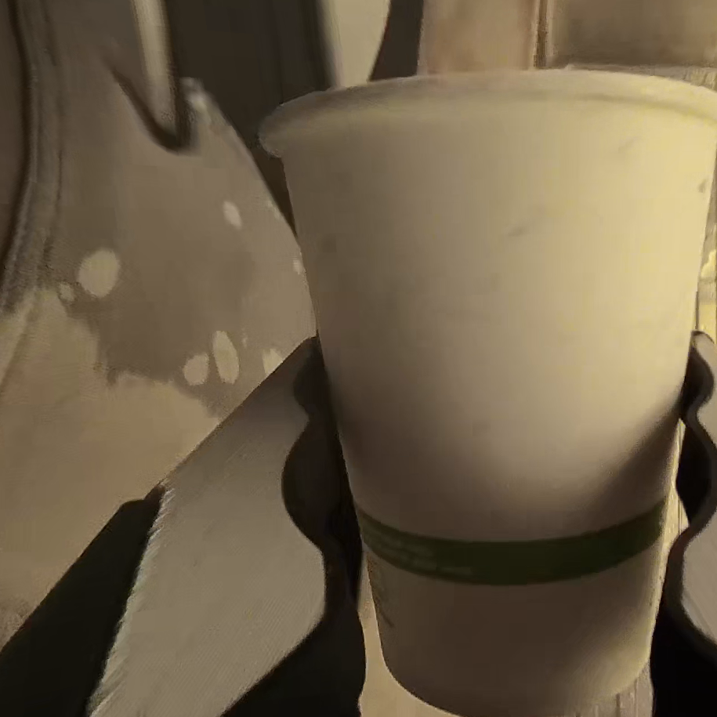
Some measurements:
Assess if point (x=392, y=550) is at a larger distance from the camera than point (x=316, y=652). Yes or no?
Yes.

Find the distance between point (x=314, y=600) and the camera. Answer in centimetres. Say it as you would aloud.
Eight centimetres.

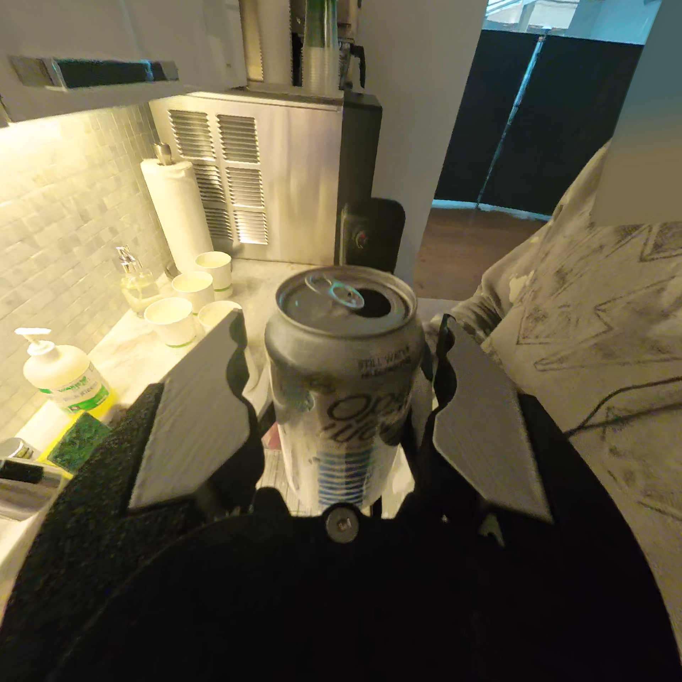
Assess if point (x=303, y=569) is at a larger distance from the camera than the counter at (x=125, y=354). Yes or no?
No.

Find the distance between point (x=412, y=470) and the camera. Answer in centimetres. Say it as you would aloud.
Thirteen centimetres.

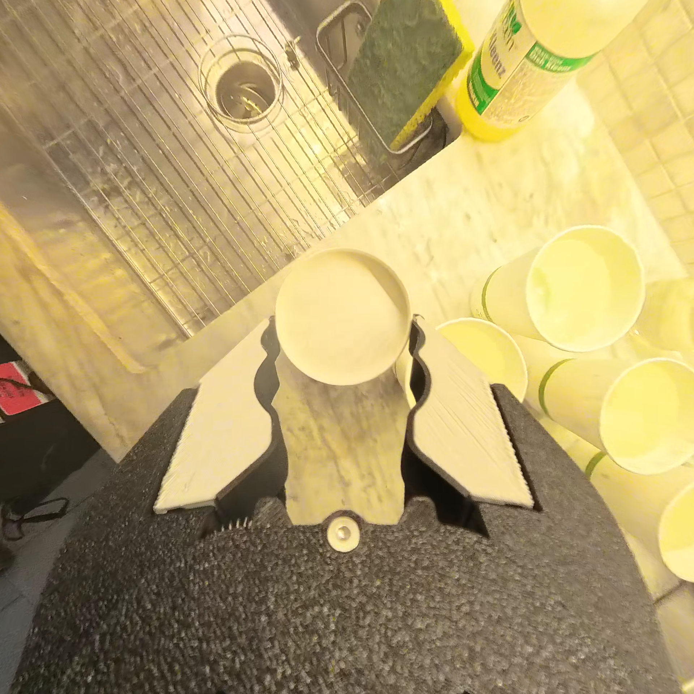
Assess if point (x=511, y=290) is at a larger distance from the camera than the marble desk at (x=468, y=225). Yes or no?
No.

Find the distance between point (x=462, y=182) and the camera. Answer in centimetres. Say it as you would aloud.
Thirty centimetres.

